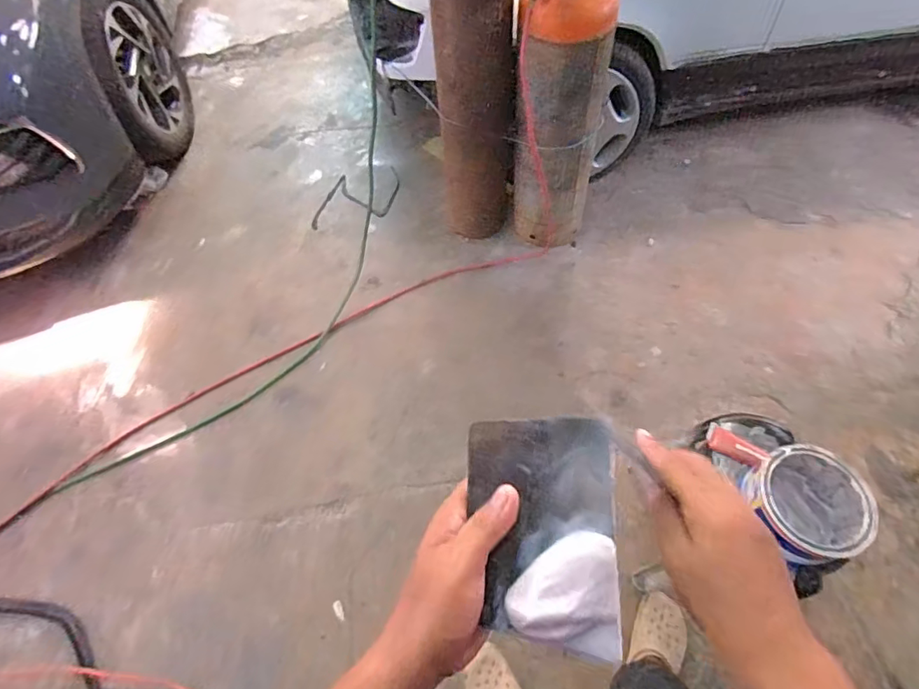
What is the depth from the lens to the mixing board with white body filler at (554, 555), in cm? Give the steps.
Edges: (557, 416), (568, 652)
True size parallel to the image plane ≈ 15.3 cm
Size in the image = √((568 − 557)² + (652 − 416)²) = 236 px
Focal length ≈ 510 px
Depth = focal length × true size ÷ size in the image = 510 × 15.3 ÷ 236 = 33.1 cm
